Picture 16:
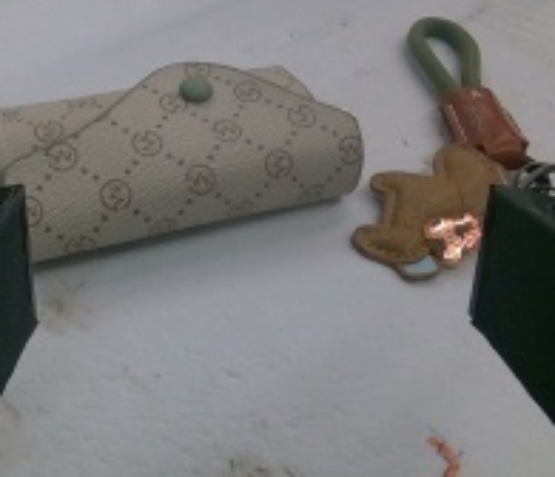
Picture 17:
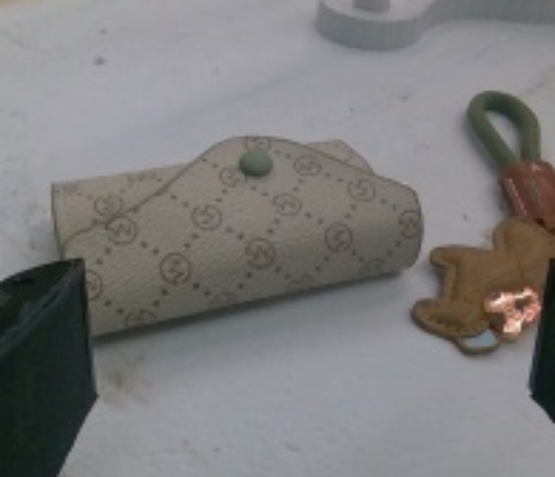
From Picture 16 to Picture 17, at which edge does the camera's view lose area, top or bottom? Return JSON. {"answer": "bottom"}
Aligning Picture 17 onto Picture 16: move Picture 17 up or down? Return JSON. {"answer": "up"}
